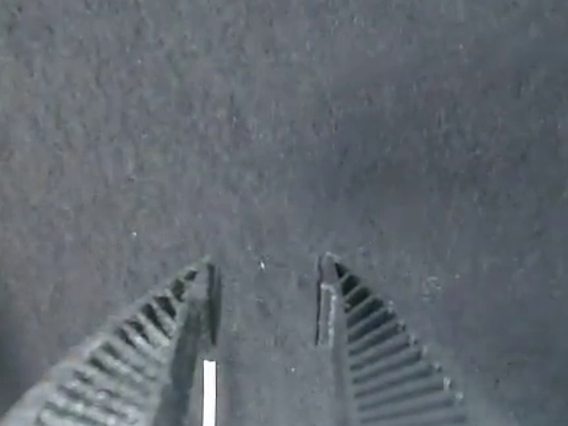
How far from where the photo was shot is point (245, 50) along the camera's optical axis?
17.5 centimetres

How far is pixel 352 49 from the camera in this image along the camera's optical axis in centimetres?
17.3

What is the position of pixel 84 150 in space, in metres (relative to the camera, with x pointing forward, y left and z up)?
(0.178, 0.060, 0.019)

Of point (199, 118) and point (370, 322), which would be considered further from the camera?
point (199, 118)

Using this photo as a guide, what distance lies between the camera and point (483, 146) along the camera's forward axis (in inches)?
6.67

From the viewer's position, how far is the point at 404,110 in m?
0.171

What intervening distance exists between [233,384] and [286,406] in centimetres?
1.6

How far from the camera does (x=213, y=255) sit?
175 mm

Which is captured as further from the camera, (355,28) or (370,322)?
(355,28)

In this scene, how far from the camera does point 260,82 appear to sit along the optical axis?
174 mm

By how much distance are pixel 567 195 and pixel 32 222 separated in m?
0.154

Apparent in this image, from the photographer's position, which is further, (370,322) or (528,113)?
(528,113)

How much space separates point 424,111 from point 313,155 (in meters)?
0.034

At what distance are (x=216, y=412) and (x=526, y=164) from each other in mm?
112

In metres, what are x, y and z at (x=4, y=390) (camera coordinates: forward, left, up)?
(0.180, 0.084, -0.054)

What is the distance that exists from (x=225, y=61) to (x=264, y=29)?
0.57 inches

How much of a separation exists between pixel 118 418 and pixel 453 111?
0.406 ft

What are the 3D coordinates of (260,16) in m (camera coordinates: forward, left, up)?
(0.174, 0.007, 0.058)

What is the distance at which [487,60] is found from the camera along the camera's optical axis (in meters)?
0.169

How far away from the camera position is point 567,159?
0.168 meters

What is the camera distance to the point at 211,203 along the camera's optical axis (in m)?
0.175
